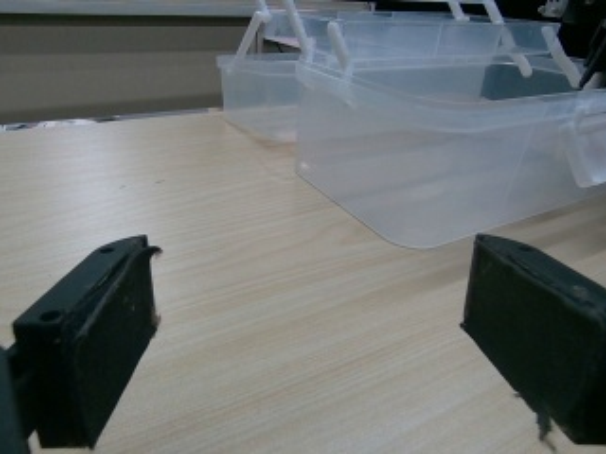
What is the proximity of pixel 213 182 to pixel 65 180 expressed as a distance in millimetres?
127

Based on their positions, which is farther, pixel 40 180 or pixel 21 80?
pixel 21 80

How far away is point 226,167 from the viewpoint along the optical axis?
400mm

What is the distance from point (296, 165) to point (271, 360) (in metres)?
0.231

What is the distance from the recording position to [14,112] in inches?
58.66

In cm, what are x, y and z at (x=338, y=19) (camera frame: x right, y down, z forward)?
(3.0, -18.2, 36.2)

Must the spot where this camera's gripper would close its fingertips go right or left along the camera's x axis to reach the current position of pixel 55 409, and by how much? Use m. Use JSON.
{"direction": "left", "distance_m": 0.043}

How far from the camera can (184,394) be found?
181 millimetres

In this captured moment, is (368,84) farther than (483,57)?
No

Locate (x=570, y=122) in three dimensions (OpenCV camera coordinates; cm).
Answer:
(18.8, -7.4, 29.9)

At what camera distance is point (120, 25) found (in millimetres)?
1542

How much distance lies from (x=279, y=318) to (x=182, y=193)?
16.7cm

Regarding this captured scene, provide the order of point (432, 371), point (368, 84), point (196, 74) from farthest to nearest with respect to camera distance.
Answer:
point (196, 74) > point (368, 84) > point (432, 371)

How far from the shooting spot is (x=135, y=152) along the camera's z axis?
412 millimetres

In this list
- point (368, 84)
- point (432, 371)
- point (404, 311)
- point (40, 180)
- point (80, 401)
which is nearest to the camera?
point (80, 401)

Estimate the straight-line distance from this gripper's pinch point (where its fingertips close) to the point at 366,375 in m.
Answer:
0.113

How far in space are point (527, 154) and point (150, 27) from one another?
5.539 feet

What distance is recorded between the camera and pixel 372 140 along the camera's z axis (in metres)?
0.301

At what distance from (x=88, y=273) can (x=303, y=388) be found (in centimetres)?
14.0

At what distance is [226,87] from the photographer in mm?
503

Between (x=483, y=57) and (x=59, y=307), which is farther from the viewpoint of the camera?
(x=483, y=57)

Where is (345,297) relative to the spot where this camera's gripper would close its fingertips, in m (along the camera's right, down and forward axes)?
(0.023, 0.035, 0.137)

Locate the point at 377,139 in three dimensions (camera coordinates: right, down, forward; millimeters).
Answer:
(53, -63, 296)

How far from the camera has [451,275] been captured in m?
0.282

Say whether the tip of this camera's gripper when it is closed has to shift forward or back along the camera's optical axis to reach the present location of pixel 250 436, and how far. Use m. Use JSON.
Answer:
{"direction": "forward", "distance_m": 0.054}

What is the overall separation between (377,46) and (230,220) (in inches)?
9.00

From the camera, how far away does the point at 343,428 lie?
0.176 metres
